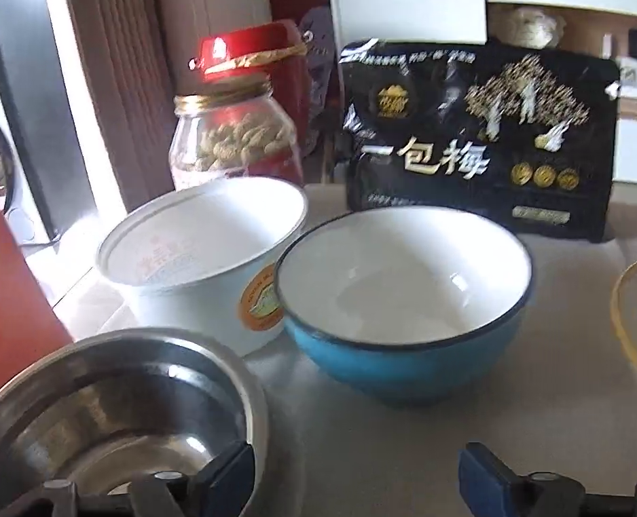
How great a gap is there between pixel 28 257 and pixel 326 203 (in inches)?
59.29

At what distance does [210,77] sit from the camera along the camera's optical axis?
3.850 feet

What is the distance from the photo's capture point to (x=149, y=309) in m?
0.296

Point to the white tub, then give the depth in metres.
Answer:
[199, 253], 0.400 metres

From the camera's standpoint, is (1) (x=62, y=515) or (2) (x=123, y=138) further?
(2) (x=123, y=138)

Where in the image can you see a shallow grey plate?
(284,484)

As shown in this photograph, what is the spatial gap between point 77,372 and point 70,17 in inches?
46.21

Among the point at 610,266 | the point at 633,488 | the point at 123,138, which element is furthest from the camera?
the point at 123,138

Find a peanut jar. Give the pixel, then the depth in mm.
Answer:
(233, 139), 435 mm

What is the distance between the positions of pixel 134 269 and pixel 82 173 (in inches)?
50.86

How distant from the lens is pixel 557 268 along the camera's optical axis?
0.371 m

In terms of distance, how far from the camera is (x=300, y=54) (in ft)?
3.871

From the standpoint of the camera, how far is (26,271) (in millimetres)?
625

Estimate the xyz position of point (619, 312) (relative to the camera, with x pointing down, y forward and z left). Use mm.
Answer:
(23, 217, -148)

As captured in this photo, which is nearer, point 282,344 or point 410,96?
point 282,344

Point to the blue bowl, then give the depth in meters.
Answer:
[404,308], 0.325 meters

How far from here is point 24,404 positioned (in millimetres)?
239

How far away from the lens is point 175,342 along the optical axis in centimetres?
24.8

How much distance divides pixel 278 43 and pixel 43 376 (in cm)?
106.6

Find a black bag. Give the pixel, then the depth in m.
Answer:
(485, 144), 0.408 m

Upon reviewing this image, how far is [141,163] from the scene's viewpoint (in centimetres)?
141.3

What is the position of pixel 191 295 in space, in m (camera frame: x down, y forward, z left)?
(0.020, 0.282, 0.072)

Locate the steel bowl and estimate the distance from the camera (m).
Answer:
[104, 416], 0.259 m
